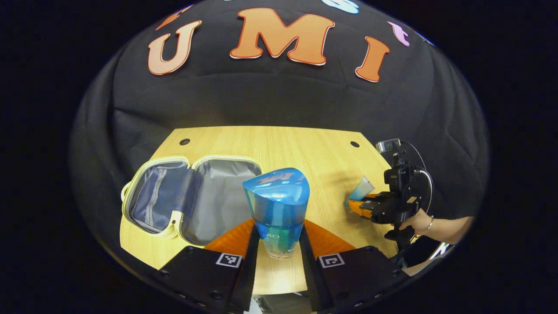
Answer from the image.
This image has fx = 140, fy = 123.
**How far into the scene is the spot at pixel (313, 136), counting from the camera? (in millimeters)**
720mm

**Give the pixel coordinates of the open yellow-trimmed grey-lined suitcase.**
(191, 198)

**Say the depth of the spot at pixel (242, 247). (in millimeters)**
80mm

